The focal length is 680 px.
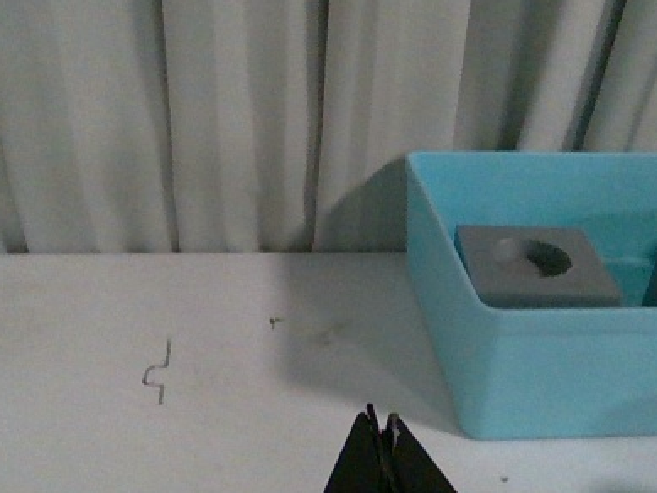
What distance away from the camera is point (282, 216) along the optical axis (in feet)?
1.993

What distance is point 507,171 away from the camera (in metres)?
0.579

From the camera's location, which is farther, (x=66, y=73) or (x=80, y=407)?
(x=66, y=73)

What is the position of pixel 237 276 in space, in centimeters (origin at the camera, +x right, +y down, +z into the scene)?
(-8.0, 2.6, 58.7)

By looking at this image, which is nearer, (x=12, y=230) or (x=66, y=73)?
(x=66, y=73)

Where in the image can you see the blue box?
(608, 368)

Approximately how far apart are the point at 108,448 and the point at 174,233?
247 millimetres

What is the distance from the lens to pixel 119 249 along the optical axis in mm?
610

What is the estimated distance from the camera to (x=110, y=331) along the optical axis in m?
0.510

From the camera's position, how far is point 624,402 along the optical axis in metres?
0.410

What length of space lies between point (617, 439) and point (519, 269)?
0.126 meters

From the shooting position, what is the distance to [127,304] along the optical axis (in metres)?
0.543

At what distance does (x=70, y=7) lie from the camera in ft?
1.607

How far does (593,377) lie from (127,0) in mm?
410

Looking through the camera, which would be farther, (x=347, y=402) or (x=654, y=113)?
(x=654, y=113)

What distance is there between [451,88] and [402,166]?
0.245 ft

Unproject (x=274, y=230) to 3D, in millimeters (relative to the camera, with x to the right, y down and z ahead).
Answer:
(-50, -14, 616)

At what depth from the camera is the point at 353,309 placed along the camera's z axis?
54.6 cm
